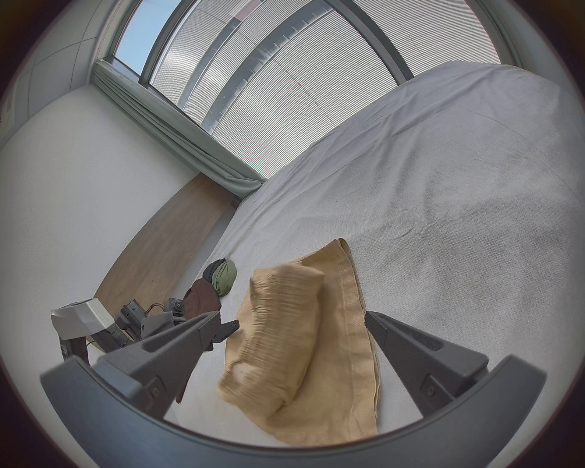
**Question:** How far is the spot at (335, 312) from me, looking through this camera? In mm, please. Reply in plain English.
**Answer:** From the lens, the spot at (335, 312) is about 178 mm away.

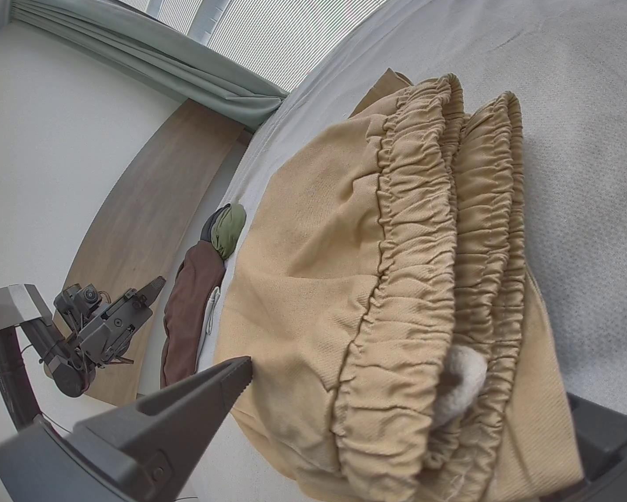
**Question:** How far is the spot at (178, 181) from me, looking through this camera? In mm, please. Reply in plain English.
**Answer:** From the lens, the spot at (178, 181) is about 997 mm away.

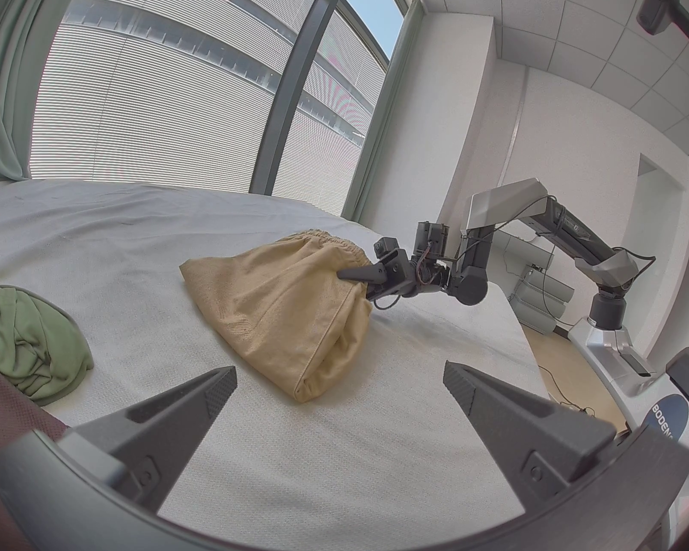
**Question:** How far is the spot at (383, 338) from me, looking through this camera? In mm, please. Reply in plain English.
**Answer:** From the lens, the spot at (383, 338) is about 333 mm away.

